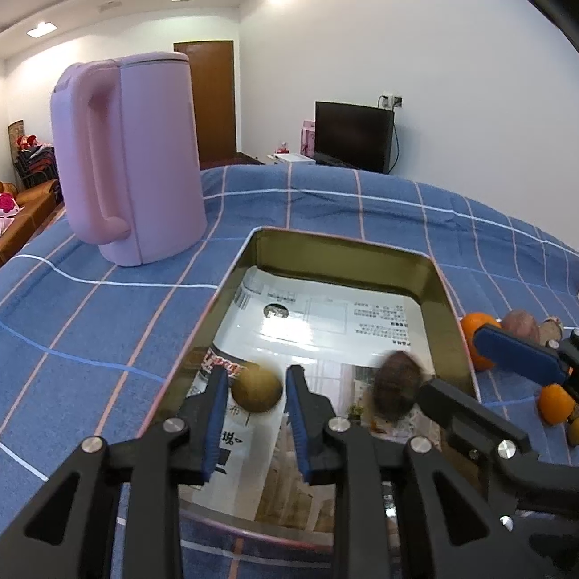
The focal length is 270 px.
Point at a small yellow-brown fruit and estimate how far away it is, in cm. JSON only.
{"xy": [257, 389], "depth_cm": 10.8}
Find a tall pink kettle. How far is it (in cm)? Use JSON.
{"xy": [124, 115], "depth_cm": 16.6}
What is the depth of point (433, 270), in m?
0.174
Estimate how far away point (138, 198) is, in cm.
22.0
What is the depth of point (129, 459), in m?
0.066
